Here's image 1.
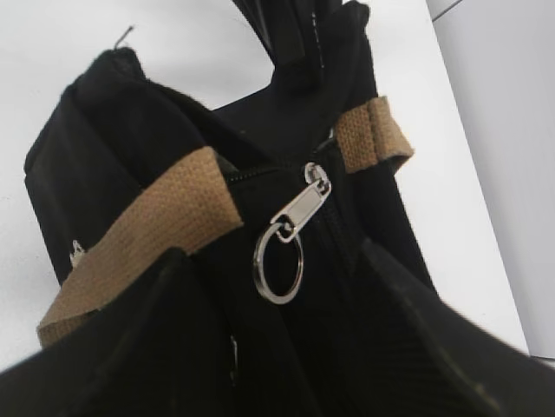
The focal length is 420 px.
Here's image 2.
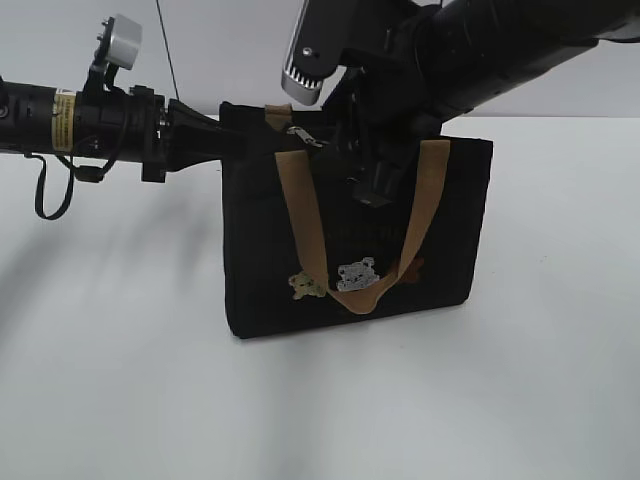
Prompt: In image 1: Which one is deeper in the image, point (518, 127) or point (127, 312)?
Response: Point (518, 127).

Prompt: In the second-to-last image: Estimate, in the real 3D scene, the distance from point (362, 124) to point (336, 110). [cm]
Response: 1.2 cm.

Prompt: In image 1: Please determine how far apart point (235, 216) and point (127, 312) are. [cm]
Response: 4.5 cm.

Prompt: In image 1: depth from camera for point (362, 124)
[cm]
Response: 17.3 cm.

